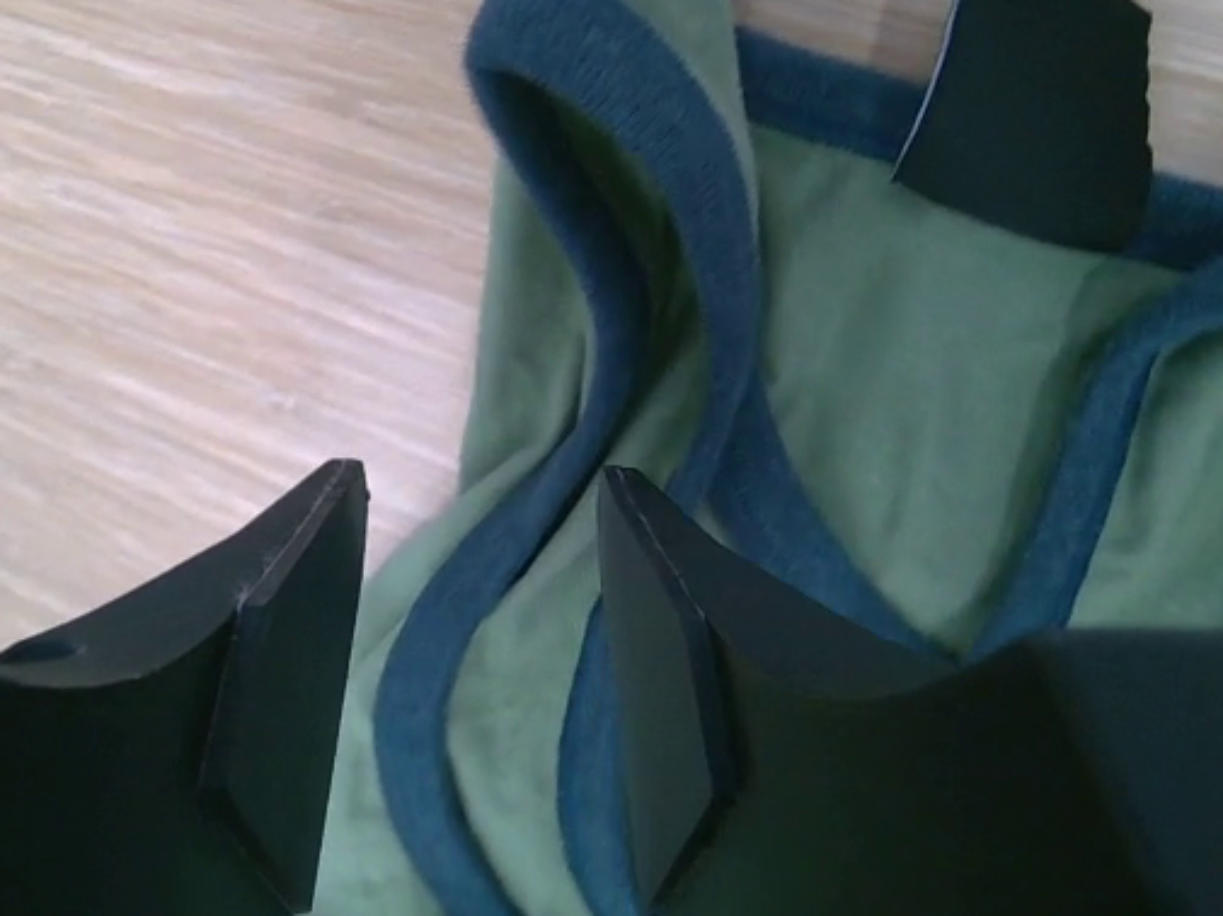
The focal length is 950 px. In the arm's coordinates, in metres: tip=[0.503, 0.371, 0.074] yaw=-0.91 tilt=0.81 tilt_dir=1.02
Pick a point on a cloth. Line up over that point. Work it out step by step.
Cloth: pixel (982, 434)
Spot straight below the gripper: (551, 434)
Error right in the image ≈ 0.077 m
Error up in the image ≈ 0.005 m
Image right, in the arm's axes = (cos(yaw), sin(yaw)) = (cos(-0.91), sin(-0.91)) = (0.614, -0.790)
Image up, in the arm's axes = (-sin(yaw), cos(yaw)) = (0.790, 0.614)
Move = error right × image right + error up × image up = 0.077 × (0.614, -0.790) + 0.005 × (0.790, 0.614) = (0.051, -0.058) m
New position = tip + move = (0.503, 0.371) + (0.051, -0.058) = (0.554, 0.313) m
Length of the move = √(0.051² + (-0.058)²) = 0.077 m
Lined up before moving (within 0.02 m)? 0.077 ≥ 0.02, so no
